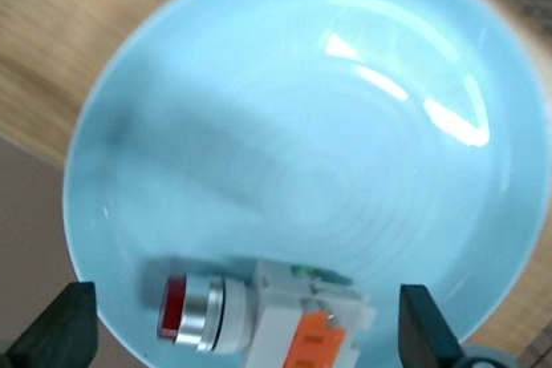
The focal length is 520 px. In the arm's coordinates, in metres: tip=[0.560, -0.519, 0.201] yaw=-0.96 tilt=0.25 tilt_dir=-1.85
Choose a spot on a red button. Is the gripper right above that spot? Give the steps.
Red button: pixel (256, 319)
Going straight down, the gripper lands at: (234, 233)
Offset right in the picture ≈ 0.005 m
Offset up in the picture ≈ -0.027 m
Picture right, in the arm's axes = (cos(yaw), sin(yaw)) = (cos(-0.96), sin(-0.96)) = (0.574, -0.819)
Picture up, in the arm's axes = (-sin(yaw), cos(yaw)) = (0.819, 0.574)
Move = offset right * picture right + offset up * picture up = 0.005 * (0.574, -0.819) + (-0.027) * (0.819, 0.574) = (-0.019, -0.020) m
Goal = tip + move = (0.560, -0.519) + (-0.019, -0.020) = (0.541, -0.539) m
Distance to move = sqrt((-0.019)^2 + (-0.020)^2) = 0.028 m
Lined up (within 0.02 m)? 0.028 >= 0.02, so no
